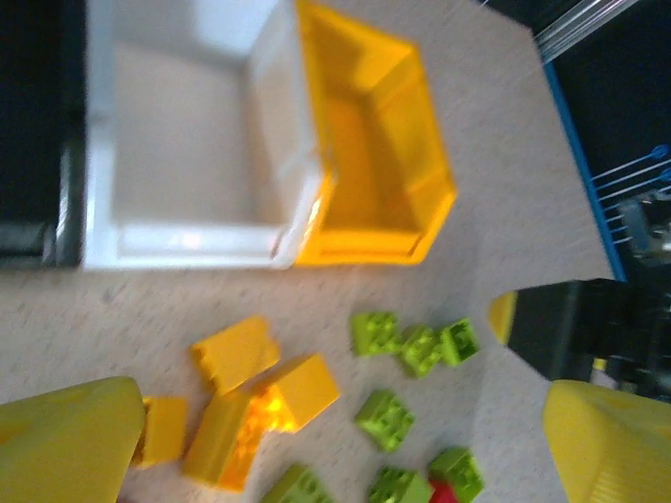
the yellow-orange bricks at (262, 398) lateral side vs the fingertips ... left
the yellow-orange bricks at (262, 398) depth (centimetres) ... 24.2
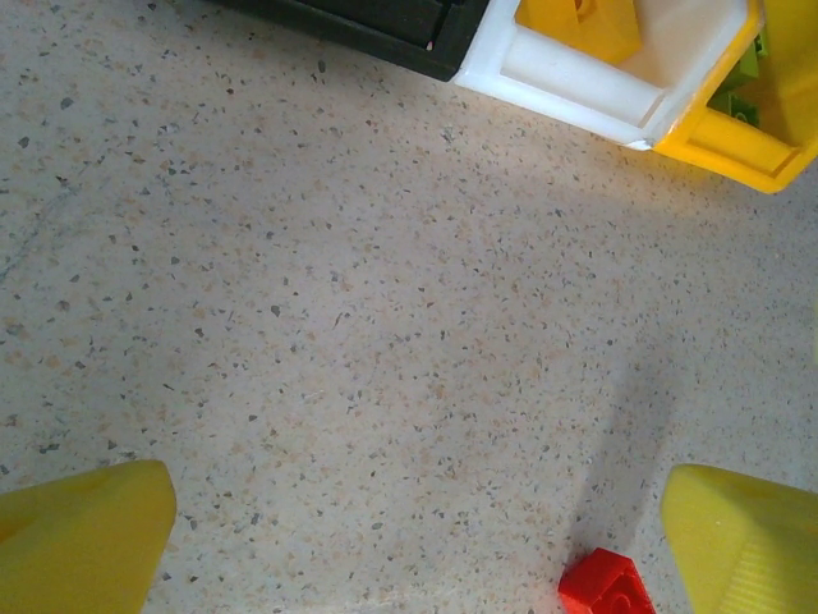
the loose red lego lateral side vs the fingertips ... right
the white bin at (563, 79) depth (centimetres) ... 21.9
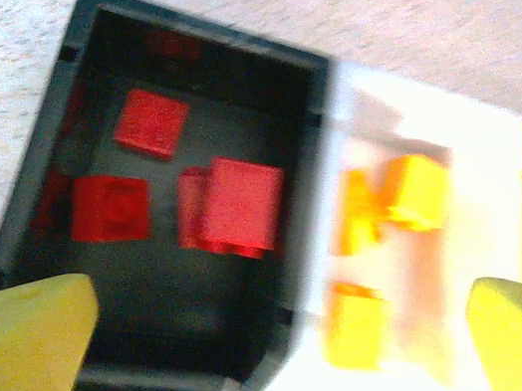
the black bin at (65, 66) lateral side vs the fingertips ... left
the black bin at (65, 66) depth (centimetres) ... 15.6
